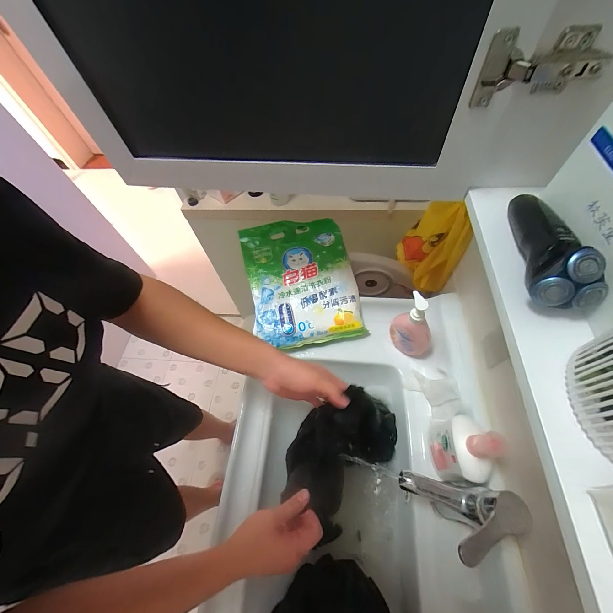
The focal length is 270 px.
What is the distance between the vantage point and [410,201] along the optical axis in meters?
0.807

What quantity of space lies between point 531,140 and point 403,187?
0.145 metres

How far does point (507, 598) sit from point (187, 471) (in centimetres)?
121.0

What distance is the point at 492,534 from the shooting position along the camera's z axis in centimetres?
31.1

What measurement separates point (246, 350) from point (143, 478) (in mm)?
453

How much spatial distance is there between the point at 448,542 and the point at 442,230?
599 mm

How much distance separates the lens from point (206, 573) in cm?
33.5

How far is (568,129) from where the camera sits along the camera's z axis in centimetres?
30.2

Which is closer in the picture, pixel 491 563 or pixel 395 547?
pixel 491 563

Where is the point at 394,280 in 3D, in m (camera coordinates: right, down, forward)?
(0.248, -0.073, 0.764)

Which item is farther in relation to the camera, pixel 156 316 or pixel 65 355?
pixel 156 316

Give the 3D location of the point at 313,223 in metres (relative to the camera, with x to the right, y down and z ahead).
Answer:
(0.019, -0.221, 0.723)

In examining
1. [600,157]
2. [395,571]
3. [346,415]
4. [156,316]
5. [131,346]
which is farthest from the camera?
[131,346]

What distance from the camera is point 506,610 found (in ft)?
1.266

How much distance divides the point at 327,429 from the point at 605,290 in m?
0.502

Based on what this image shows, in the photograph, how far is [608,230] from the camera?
0.246 m

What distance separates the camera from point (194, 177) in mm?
427

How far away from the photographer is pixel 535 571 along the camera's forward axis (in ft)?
1.217

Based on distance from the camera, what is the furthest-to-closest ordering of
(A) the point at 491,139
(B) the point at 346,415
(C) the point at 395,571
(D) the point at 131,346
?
(D) the point at 131,346, (C) the point at 395,571, (B) the point at 346,415, (A) the point at 491,139

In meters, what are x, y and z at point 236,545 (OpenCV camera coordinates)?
(-0.091, 0.314, 0.354)

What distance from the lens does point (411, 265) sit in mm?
737

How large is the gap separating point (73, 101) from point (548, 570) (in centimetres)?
88.9

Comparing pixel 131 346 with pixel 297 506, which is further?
pixel 131 346
